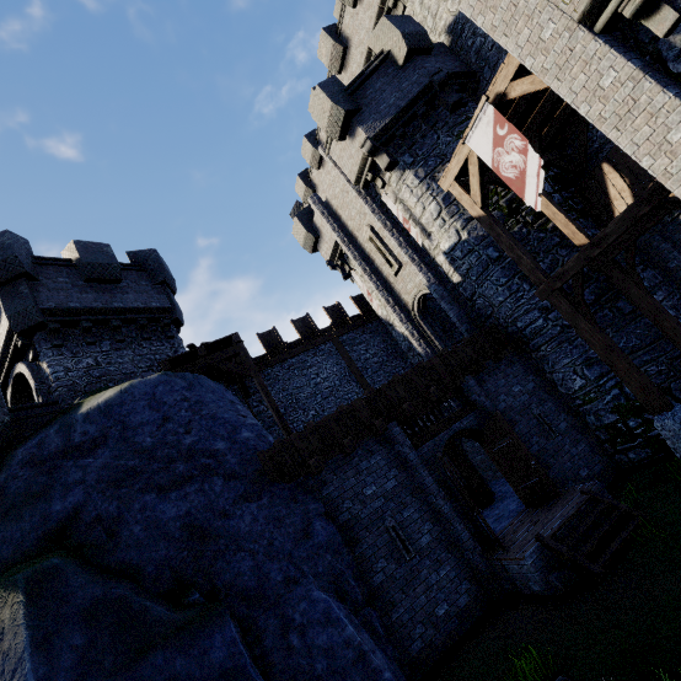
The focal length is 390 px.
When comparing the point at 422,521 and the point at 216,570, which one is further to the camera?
the point at 422,521

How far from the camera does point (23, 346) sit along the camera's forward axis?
43.2ft

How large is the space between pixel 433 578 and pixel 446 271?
33.7 ft

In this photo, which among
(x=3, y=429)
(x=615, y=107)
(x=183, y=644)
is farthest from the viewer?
(x=3, y=429)

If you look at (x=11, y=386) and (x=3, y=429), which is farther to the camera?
(x=11, y=386)

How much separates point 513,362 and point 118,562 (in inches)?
469

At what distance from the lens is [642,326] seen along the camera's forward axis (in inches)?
455

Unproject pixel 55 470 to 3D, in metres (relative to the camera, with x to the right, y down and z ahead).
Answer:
(-6.68, 3.04, 9.34)

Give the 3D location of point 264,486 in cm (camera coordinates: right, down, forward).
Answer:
(-176, 339, 923)

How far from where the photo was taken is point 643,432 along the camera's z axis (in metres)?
11.3

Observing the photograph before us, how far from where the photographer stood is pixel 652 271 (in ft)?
40.6

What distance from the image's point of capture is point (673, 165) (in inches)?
253

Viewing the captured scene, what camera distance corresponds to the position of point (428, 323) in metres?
17.6

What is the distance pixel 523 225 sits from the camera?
13.1m

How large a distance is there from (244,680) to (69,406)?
31.0ft

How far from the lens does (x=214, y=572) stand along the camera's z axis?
7.45 m

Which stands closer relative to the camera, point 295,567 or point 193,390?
point 295,567

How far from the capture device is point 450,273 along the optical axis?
49.0 feet

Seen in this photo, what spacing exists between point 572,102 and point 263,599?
35.4 feet

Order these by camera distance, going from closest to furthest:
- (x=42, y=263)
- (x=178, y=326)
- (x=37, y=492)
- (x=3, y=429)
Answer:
(x=37, y=492) < (x=3, y=429) < (x=42, y=263) < (x=178, y=326)

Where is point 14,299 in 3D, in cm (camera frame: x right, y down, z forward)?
(-1073, -137, 1305)

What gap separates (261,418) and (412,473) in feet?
28.7

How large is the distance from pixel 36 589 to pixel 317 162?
24.9 meters
